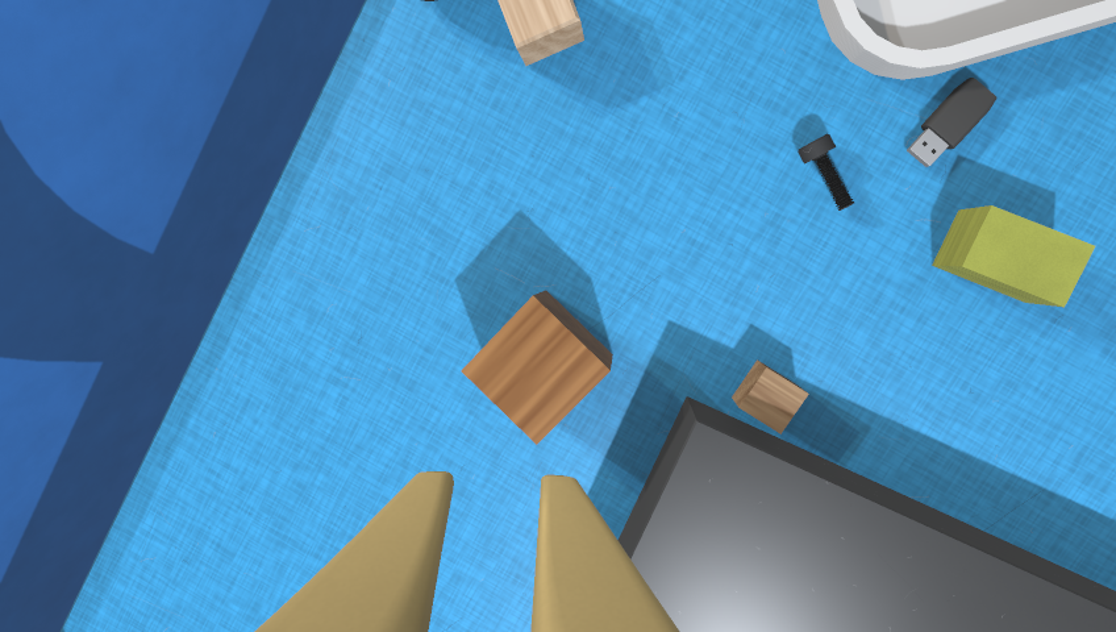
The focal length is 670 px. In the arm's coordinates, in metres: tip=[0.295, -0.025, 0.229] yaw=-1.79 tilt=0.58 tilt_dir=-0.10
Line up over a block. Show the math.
Block: at (540, 365)
Where the gripper would land: (577, 343)
Offset right in the image ≈ -0.016 m
Offset up in the image ≈ -0.010 m
Image right, in the arm's axes = (cos(yaw), sin(yaw)) = (cos(-1.79), sin(-1.79)) = (-0.217, -0.976)
Image up, in the arm's axes = (-sin(yaw), cos(yaw)) = (0.976, -0.217)
Move = offset right × image right + offset up × image up = -0.016 × (-0.217, -0.976) + (-0.010) × (0.976, -0.217) = (-0.006, 0.018) m
Target = tip + move = (0.295, -0.025) + (-0.006, 0.018) = (0.289, -0.007) m
Length of the move = √((-0.006)² + 0.018²) = 0.019 m
Lined up before the move (within 0.02 m)? 0.019 < 0.02, so yes
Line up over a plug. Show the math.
Plug: at (952, 120)
Where the gripper would land: (577, 343)
Offset right in the image ≈ 0.162 m
Offset up in the image ≈ 0.102 m
Image right, in the arm's axes = (cos(yaw), sin(yaw)) = (cos(-1.79), sin(-1.79)) = (-0.217, -0.976)
Image up, in the arm's axes = (-sin(yaw), cos(yaw)) = (0.976, -0.217)
Move = offset right × image right + offset up × image up = 0.162 × (-0.217, -0.976) + 0.102 × (0.976, -0.217) = (0.064, -0.180) m
Target = tip + move = (0.295, -0.025) + (0.064, -0.180) = (0.359, -0.205) m
Length of the move = √(0.064² + (-0.180)²) = 0.191 m
Lined up before the move (within 0.02 m)? 0.191 ≥ 0.02, so no
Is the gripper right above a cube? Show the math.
Cube: at (769, 396)
Where the gripper would land: (577, 343)
Offset right in the image ≈ 0.085 m
Offset up in the image ≈ -0.024 m
Image right, in the arm's axes = (cos(yaw), sin(yaw)) = (cos(-1.79), sin(-1.79)) = (-0.217, -0.976)
Image up, in the arm's axes = (-sin(yaw), cos(yaw)) = (0.976, -0.217)
Move = offset right × image right + offset up × image up = 0.085 × (-0.217, -0.976) + (-0.024) × (0.976, -0.217) = (-0.042, -0.078) m
Target = tip + move = (0.295, -0.025) + (-0.042, -0.078) = (0.253, -0.103) m
Length of the move = √((-0.042)² + (-0.078)²) = 0.089 m
Lined up (within 0.02 m)? 0.089 ≥ 0.02, so no
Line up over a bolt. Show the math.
Bolt: at (827, 169)
Where the gripper would land: (577, 343)
Offset right in the image ≈ 0.108 m
Offset up in the image ≈ 0.079 m
Image right, in the arm's axes = (cos(yaw), sin(yaw)) = (cos(-1.79), sin(-1.79)) = (-0.217, -0.976)
Image up, in the arm's axes = (-sin(yaw), cos(yaw)) = (0.976, -0.217)
Move = offset right × image right + offset up × image up = 0.108 × (-0.217, -0.976) + 0.079 × (0.976, -0.217) = (0.054, -0.123) m
Target = tip + move = (0.295, -0.025) + (0.054, -0.123) = (0.349, -0.148) m
Length of the move = √(0.054² + (-0.123)²) = 0.134 m
Lined up before the move (within 0.02 m)? 0.134 ≥ 0.02, so no
